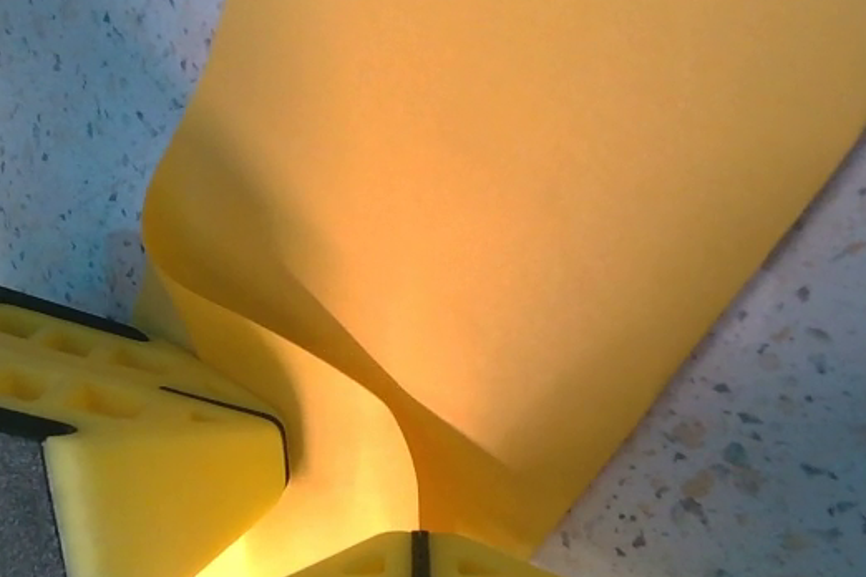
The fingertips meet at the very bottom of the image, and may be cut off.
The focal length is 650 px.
In the image, to point at the orange-yellow paper at x=483, y=161, up or down for the end effector? -> up
Q: lateral offset of the orange-yellow paper at x=483, y=161 from the end effector's fingertips. (Unit: inches) Just the number. Use signs: + is right. -> 0.3
How far is it, along the gripper's heading, from the fingertips to the orange-yellow paper at x=483, y=161? (Unit: inches) Just the number. -> 0.9
